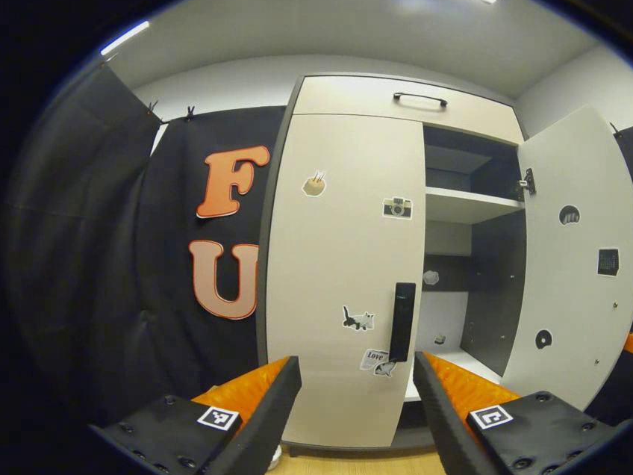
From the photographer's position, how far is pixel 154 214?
0.858 m

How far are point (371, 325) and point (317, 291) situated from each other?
0.349 feet

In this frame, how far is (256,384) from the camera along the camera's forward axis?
10.3 cm

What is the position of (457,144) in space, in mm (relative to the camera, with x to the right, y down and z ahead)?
(312, -250, 439)

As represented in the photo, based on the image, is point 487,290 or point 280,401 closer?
point 280,401

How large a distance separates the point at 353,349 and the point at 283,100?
1374 millimetres

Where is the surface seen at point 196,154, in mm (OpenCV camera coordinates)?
(-563, -433, 943)

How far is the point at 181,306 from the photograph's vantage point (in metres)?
0.870

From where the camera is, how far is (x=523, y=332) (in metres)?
0.290

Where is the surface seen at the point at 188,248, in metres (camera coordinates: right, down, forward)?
(-0.538, 0.043, 0.897)

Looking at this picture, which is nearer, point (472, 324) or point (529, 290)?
point (529, 290)

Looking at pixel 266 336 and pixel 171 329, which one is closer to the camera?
pixel 266 336

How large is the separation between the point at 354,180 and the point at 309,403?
18.37 inches

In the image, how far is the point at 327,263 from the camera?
1.211ft

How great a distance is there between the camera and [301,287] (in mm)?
367

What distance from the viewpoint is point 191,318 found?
87.3cm

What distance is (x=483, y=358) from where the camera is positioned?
0.413m

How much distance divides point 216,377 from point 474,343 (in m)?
1.069

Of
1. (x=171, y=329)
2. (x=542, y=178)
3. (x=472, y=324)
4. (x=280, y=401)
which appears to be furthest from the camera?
(x=171, y=329)

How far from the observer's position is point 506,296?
38.9cm

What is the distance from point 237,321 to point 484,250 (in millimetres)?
918

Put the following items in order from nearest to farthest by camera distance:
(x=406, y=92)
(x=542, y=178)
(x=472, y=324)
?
(x=542, y=178) → (x=406, y=92) → (x=472, y=324)

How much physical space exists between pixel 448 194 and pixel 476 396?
0.394 m
